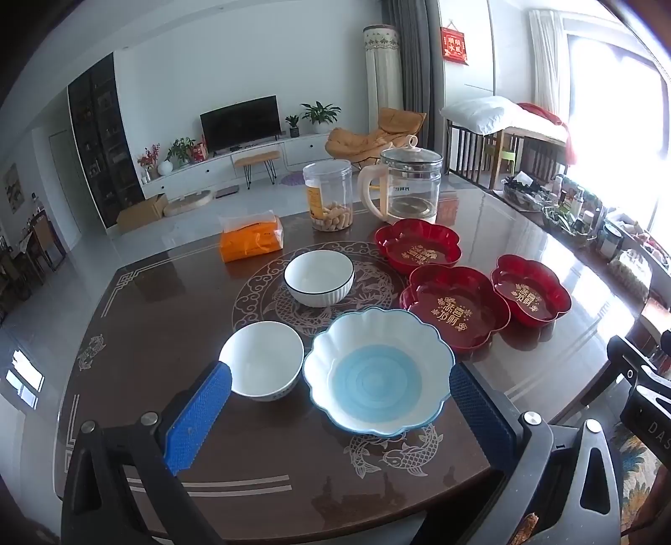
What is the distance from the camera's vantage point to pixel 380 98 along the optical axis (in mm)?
2233

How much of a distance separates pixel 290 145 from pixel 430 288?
8.734 ft

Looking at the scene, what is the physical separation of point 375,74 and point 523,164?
2.18m

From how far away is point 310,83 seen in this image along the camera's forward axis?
219.0cm

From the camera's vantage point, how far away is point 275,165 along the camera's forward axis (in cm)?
256.4

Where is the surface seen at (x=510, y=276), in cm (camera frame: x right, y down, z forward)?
(34.7, -2.6, 44.2)

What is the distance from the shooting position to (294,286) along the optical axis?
16.50 inches

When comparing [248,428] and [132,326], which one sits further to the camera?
[132,326]

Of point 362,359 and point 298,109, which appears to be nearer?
point 362,359

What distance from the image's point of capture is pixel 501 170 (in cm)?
188.5

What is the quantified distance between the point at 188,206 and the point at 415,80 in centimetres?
267.7

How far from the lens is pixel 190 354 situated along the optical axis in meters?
0.37

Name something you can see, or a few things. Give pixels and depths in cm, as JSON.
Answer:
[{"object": "white bowl", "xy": [262, 363], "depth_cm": 33.6}]

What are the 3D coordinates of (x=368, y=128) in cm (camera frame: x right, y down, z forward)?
(34.1, -191.9, 266.9)

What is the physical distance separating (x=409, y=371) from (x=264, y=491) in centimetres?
24.1

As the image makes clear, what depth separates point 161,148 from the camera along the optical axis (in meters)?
2.14

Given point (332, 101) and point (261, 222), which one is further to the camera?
point (332, 101)

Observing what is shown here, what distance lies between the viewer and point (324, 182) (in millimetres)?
547
